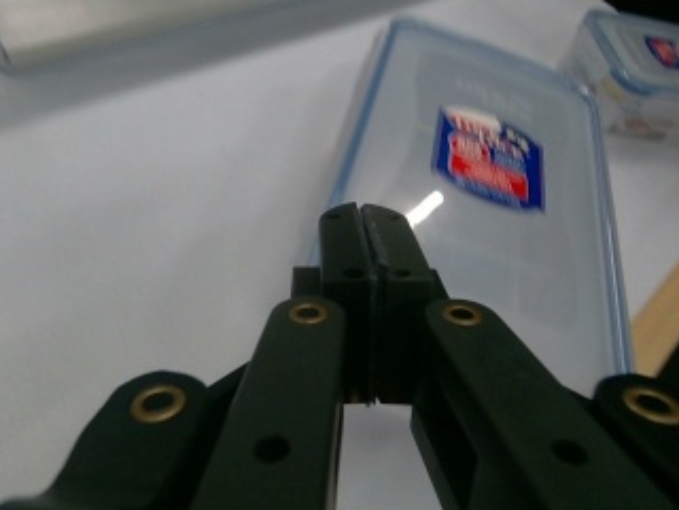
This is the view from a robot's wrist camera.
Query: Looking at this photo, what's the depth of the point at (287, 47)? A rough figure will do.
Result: 32 cm
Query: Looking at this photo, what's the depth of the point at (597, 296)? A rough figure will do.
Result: 19 cm
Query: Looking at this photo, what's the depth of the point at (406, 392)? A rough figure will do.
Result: 9 cm
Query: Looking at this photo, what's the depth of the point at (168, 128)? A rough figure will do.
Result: 25 cm
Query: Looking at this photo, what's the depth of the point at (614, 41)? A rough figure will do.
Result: 33 cm
